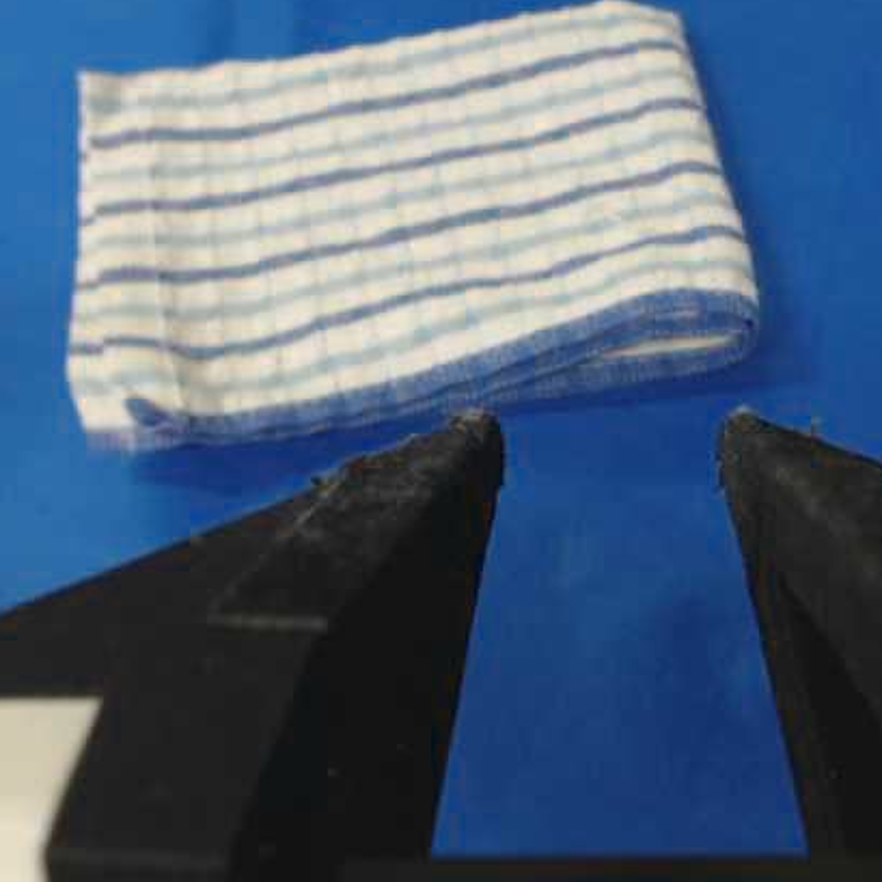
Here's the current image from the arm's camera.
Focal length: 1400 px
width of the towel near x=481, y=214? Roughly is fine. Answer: About 18 cm
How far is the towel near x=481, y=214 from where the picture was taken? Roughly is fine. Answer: About 40 cm
